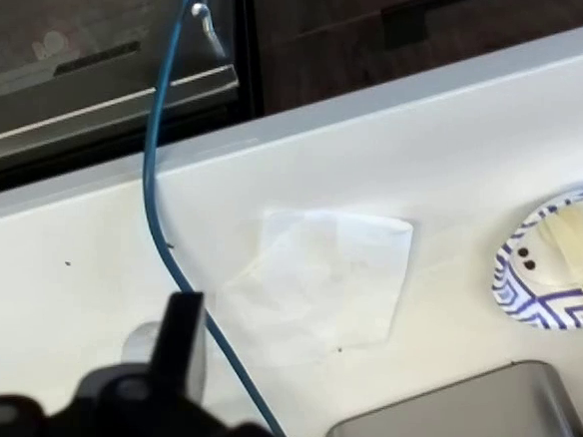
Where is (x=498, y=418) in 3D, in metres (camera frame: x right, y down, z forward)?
(0.191, 0.185, 0.679)

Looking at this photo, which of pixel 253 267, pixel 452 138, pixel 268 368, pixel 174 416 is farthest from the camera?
pixel 268 368

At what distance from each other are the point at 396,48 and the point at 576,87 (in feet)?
0.686

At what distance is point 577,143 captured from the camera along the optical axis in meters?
0.565

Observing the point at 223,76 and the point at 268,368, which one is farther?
the point at 268,368

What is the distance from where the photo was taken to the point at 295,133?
55.3 cm

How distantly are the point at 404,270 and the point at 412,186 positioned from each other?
0.087 metres

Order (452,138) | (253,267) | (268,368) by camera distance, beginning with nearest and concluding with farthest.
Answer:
(452,138) < (253,267) < (268,368)

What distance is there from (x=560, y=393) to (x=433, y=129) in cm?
31.4

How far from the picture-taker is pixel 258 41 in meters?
0.776

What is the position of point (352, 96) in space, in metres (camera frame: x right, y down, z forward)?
(0.046, -0.093, 0.563)

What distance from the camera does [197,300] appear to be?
147 mm

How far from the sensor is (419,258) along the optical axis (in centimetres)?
62.3

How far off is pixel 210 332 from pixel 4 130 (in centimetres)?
25.1

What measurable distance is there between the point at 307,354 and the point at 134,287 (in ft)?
0.574

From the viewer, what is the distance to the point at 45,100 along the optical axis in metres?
0.646

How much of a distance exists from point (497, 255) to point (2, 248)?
1.344 feet

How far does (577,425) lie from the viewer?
674mm

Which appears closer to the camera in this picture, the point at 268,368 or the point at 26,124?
the point at 26,124

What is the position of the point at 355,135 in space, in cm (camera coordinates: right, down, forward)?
(4.7, -6.2, 55.0)

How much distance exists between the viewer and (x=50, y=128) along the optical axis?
612 mm

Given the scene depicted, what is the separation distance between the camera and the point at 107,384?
115 millimetres

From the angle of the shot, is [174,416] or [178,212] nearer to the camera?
[174,416]
